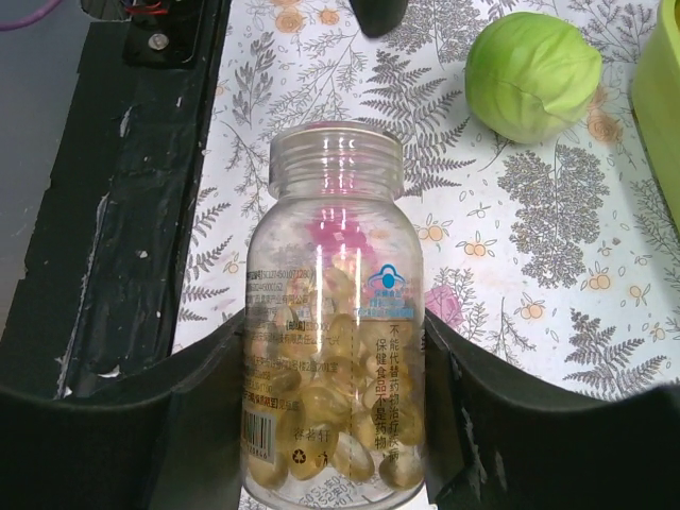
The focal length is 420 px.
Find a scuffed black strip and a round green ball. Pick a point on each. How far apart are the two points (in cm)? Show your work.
Scuffed black strip: at (118, 213), depth ≈ 34.5 cm
Round green ball: at (533, 74), depth ≈ 27.9 cm
Offset in the image plane ≈ 32.7 cm
Depth offset = 34.5 - 27.9 = 6.6 cm
Total distance = sqrt(offset in the image plane^2 + depth offset^2) = sqrt(32.7^2 + 6.6^2) = 33.4 cm
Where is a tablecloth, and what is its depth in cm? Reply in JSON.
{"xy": [510, 244], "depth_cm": 32.8}
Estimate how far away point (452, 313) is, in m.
0.310
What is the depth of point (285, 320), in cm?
9.9
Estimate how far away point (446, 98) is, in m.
0.374
